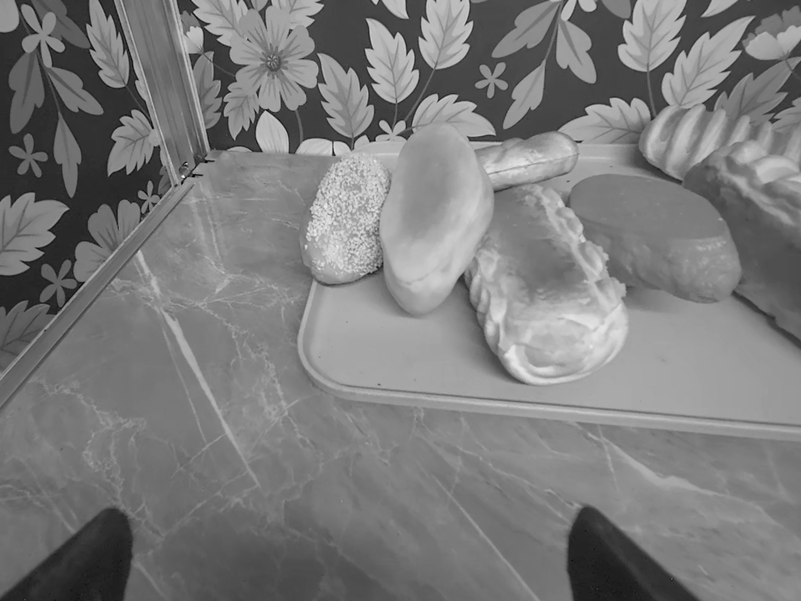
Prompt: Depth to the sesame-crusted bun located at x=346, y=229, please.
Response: Approximately 28 cm

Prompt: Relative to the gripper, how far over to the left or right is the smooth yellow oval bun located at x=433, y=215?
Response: 5 cm right

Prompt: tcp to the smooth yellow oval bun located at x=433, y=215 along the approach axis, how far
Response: Approximately 18 cm

